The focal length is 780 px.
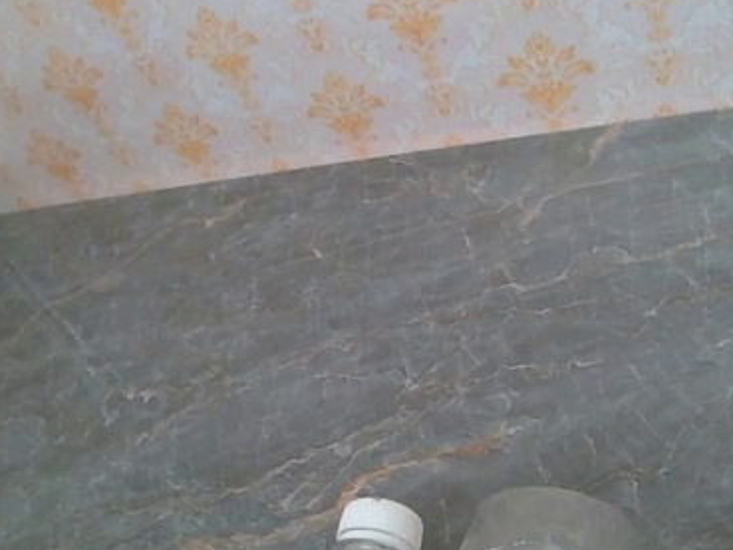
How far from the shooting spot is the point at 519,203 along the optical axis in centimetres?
46.9

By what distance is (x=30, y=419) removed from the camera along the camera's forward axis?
48.2 centimetres

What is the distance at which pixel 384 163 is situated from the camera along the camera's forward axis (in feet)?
1.825

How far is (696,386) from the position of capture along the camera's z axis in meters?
0.330

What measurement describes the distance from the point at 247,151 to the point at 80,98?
141 mm

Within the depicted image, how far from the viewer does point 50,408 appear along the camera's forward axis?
0.484m

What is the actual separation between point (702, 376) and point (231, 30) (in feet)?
1.258

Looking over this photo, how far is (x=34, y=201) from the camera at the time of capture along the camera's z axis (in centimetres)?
73.2

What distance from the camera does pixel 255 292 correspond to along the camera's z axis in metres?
0.497

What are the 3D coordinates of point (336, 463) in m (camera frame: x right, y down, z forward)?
(-0.014, 0.091, 0.370)

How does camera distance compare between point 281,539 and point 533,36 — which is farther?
point 533,36

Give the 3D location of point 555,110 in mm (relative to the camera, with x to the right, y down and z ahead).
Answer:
(123, -107, 511)

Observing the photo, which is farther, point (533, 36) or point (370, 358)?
point (533, 36)

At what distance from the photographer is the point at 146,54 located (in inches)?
22.89

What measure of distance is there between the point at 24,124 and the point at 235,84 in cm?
21.3

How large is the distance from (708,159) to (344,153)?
25.6 cm

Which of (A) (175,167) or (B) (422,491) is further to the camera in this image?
(A) (175,167)
